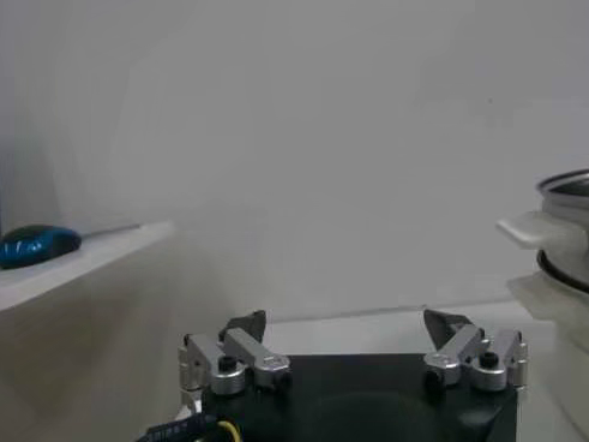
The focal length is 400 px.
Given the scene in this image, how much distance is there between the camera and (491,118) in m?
0.594

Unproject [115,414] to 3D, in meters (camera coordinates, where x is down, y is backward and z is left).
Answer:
(0.391, -0.813, 0.360)

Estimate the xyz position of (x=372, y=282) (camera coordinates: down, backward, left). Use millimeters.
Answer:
(106, -672, -135)

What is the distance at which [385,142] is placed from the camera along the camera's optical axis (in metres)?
0.632

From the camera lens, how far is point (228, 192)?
69.7 centimetres

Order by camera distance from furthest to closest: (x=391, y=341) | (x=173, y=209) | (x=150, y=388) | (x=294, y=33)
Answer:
(x=150, y=388)
(x=173, y=209)
(x=294, y=33)
(x=391, y=341)

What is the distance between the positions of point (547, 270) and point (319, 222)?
0.392 meters

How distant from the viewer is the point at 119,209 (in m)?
0.742

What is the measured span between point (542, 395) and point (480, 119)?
399 millimetres

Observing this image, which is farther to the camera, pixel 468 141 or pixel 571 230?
pixel 468 141

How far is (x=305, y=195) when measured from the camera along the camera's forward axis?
67.1 cm

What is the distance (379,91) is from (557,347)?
1.434 feet

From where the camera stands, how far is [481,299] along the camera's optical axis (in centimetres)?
63.7

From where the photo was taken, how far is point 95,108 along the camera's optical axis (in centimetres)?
72.1

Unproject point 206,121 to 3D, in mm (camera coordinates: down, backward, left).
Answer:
(-167, -685, 147)

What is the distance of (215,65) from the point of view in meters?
0.667

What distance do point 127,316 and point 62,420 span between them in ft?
0.943

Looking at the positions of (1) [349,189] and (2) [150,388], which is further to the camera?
(2) [150,388]

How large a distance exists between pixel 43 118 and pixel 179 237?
1.067 ft

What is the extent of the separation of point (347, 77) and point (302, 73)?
72mm

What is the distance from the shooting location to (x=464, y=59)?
1.933 feet

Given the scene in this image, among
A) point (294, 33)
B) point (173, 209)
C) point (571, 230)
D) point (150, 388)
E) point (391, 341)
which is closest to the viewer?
point (571, 230)

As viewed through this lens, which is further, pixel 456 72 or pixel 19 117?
pixel 19 117
